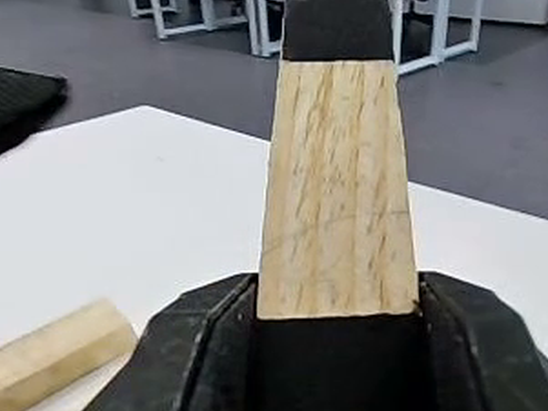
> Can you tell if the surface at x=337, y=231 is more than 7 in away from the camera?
No
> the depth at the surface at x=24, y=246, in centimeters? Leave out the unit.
46.2
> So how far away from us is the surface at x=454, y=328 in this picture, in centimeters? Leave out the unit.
7.2
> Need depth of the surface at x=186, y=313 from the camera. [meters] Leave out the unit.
0.079
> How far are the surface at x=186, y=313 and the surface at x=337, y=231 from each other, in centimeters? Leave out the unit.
3.3
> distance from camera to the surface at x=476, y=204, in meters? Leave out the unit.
0.467
